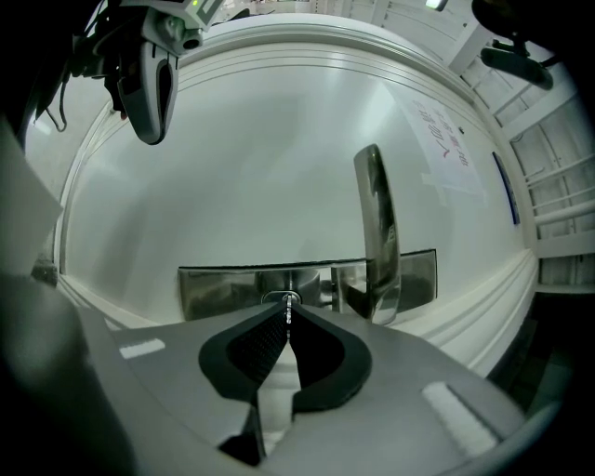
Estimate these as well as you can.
Need depth of the spot at pixel (191,312) from the camera. Use a full sentence.
Answer: Measured from the camera, the spot at pixel (191,312) is 0.134m away.
how far away is the spot at pixel (261,197) from the camera in this shot
Use a full sentence.
Answer: The z-distance from the camera to the spot at pixel (261,197) is 0.160m.
Q: distance between the spot at pixel (314,204) and the spot at pixel (269,156)? Use a full sentence.
Answer: The direct distance between the spot at pixel (314,204) and the spot at pixel (269,156) works out to 0.088m.
